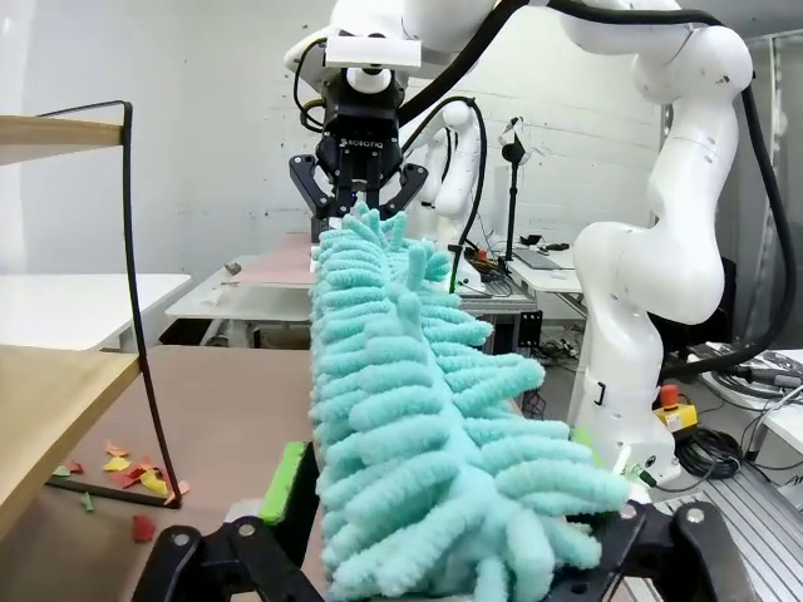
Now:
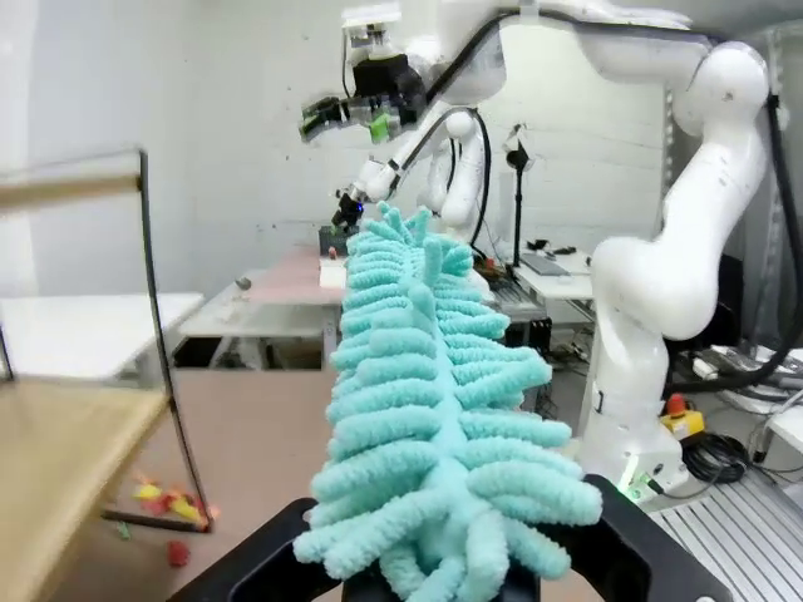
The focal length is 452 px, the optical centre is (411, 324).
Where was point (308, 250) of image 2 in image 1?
[300, 237]
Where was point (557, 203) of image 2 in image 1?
[552, 200]
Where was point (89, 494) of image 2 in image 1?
[40, 453]
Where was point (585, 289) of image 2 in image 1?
[577, 283]
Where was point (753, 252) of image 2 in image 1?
[747, 255]
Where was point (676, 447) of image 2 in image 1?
[669, 439]
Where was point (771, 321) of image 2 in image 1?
[762, 324]
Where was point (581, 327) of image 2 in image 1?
[571, 324]
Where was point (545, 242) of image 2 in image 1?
[538, 238]
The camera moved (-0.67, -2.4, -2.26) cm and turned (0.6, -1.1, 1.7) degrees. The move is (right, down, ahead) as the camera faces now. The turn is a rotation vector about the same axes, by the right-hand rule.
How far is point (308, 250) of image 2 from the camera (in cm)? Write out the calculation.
Same point in image 1: (300, 237)
Lens distortion: small
Corrected for the turn = (300, 237) rotated by (-0.6, 1.1, -1.7) degrees = (307, 245)
Parallax in y = 245 - 250 = -5 px, too small to triangulate
Depth by eye: about 230.7 cm
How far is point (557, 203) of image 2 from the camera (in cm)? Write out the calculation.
Same point in image 1: (552, 200)
Lens distortion: too large to triangulate
Depth by eye: about 322.7 cm
